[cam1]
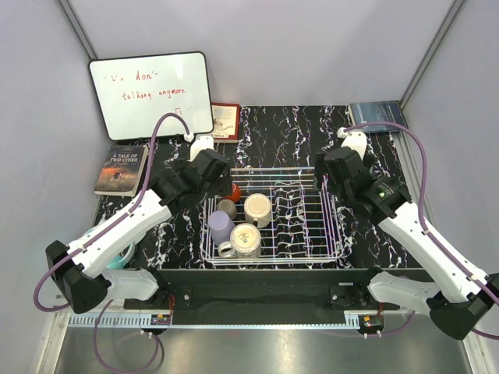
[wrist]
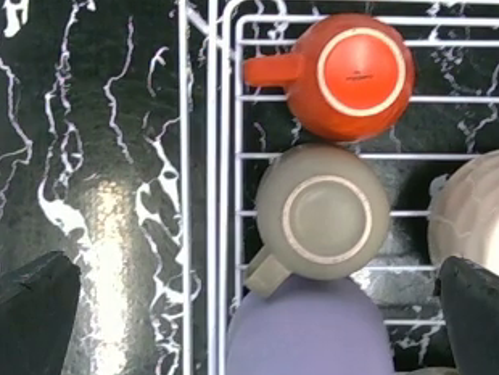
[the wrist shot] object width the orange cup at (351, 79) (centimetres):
6.0
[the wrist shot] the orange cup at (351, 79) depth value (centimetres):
27.3
